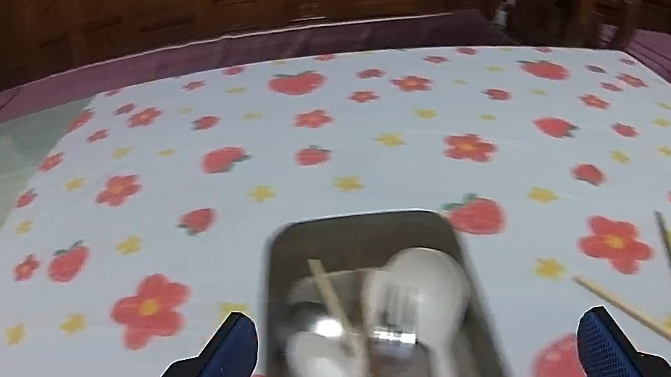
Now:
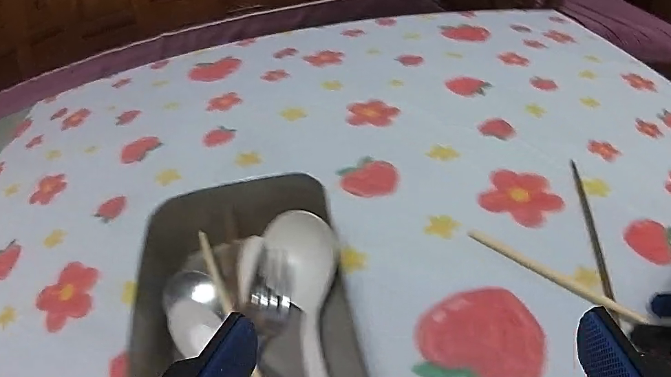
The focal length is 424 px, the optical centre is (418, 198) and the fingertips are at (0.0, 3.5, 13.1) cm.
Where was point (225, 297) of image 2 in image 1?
[348, 331]
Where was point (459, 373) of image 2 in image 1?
out of view
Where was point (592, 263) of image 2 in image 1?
out of view
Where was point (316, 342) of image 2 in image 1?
out of view
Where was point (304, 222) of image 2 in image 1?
[430, 259]
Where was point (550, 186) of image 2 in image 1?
[639, 234]
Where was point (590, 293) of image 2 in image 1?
out of view
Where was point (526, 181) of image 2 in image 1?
[618, 229]
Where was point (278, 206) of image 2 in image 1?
[401, 241]
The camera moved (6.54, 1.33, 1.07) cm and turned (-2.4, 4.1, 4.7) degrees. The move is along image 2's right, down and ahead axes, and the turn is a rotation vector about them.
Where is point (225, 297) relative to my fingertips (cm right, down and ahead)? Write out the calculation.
Match in image 1: (348, 331)
Lens distortion: too large to triangulate
Estimated depth: about 23.8 cm
Right of the camera: about -11.9 cm
Down from the camera: about 6.2 cm
From the fingertips = (right, down, depth) - fingertips = (-11.9, 6.2, 23.8) - (0.0, 3.5, 13.1) = (-11.9, 2.7, 10.7) cm
Would the fingertips close on that exact spot? no
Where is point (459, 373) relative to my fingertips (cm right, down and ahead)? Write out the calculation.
Match in image 1: out of view, so can't triangulate
Estimated depth: about 22.6 cm
Right of the camera: about 2.3 cm
Down from the camera: about 10.0 cm
From the fingertips = (right, down, depth) - fingertips = (2.3, 10.0, 22.6) - (0.0, 3.5, 13.1) = (2.3, 6.5, 9.5) cm
Would the fingertips close on that exact spot? no
